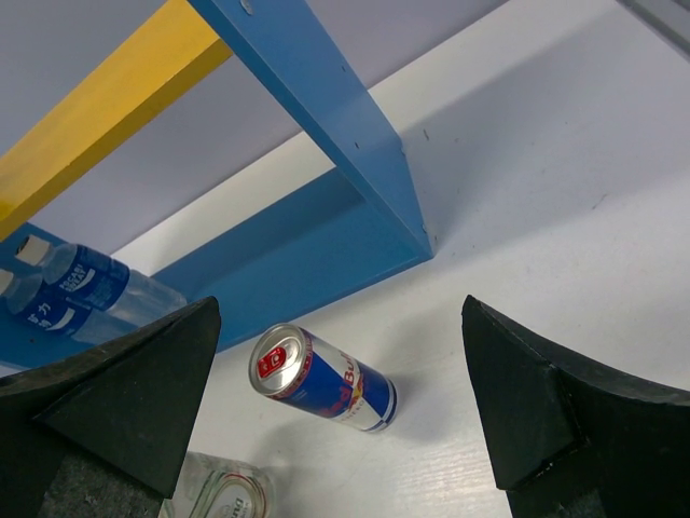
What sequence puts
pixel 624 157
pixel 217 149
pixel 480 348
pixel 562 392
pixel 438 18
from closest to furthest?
1. pixel 562 392
2. pixel 480 348
3. pixel 624 157
4. pixel 438 18
5. pixel 217 149

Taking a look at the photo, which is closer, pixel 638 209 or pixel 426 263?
pixel 638 209

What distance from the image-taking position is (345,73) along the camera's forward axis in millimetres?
430

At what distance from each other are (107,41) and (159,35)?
1.020 ft

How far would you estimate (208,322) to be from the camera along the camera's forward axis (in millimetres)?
140

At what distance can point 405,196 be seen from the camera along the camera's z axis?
0.433m

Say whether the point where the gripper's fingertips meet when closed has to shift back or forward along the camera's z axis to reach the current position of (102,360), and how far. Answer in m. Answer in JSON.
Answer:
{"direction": "back", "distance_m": 0.061}

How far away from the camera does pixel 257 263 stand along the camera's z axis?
57.1cm

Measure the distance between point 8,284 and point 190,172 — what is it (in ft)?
1.088

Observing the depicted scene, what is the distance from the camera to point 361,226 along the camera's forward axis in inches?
19.46

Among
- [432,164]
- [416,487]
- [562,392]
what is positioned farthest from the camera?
[432,164]

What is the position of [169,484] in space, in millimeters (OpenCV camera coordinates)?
(-49, 60, 112)

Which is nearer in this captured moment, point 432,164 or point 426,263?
point 426,263

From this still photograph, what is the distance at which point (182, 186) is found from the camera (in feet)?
2.542

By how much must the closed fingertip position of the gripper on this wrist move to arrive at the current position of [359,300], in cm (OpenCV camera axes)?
(1.2, 2.8, 30.4)

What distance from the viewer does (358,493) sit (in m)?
0.352

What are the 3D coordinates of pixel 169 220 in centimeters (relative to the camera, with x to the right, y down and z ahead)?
(-35.3, -7.0, 81.2)

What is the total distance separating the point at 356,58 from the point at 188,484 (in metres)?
0.568

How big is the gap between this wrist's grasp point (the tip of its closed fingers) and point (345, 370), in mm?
177

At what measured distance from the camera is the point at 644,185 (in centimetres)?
34.6

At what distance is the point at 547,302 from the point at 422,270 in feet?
0.408

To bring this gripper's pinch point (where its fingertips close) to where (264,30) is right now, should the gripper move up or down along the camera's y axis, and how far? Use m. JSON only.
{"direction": "up", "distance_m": 0.166}

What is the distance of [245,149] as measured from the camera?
72.4 cm

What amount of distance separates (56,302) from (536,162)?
58.1cm

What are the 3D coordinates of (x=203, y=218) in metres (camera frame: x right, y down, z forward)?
(-0.262, -0.067, 0.739)

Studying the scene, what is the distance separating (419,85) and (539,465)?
572mm

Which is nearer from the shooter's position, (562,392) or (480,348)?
(562,392)
